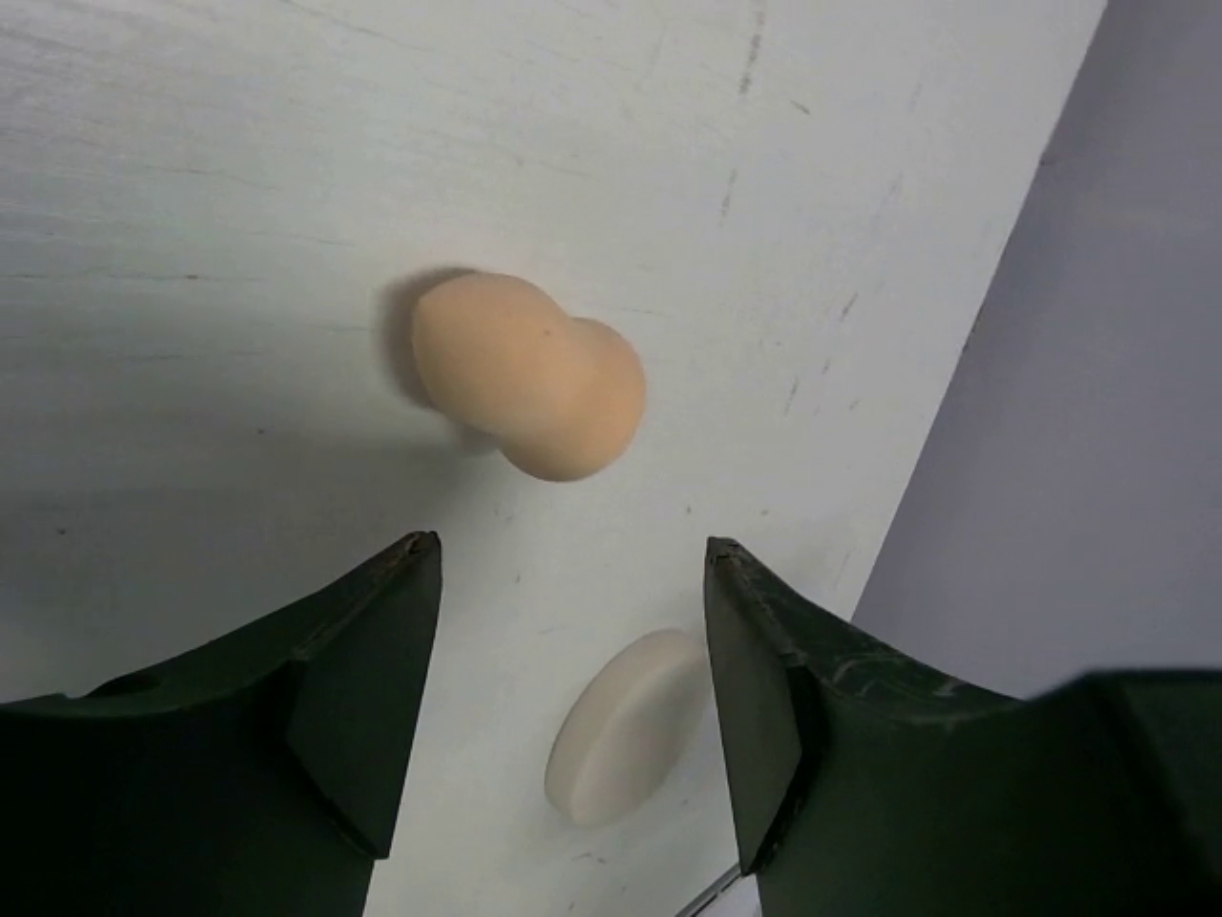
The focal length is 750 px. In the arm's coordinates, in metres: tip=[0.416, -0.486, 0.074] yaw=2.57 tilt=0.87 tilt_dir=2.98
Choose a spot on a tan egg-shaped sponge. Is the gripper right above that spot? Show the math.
Tan egg-shaped sponge: at (545, 381)
Going straight down, the gripper lands at: (419, 458)
Error right in the picture: about 0.011 m
Error up in the picture: about 0.027 m
Picture right, in the arm's axes = (cos(yaw), sin(yaw)) = (cos(2.57), sin(2.57)) = (-0.841, 0.541)
Picture up, in the arm's axes = (-sin(yaw), cos(yaw)) = (-0.541, -0.841)
Move = error right * picture right + error up * picture up = 0.011 * (-0.841, 0.541) + 0.027 * (-0.541, -0.841) = (-0.024, -0.017) m
Target = tip + move = (0.416, -0.486) + (-0.024, -0.017) = (0.392, -0.503) m
Distance to move = sqrt((-0.024)^2 + (-0.017)^2) = 0.029 m
Lined up (within 0.02 m)? 0.029 >= 0.02, so no
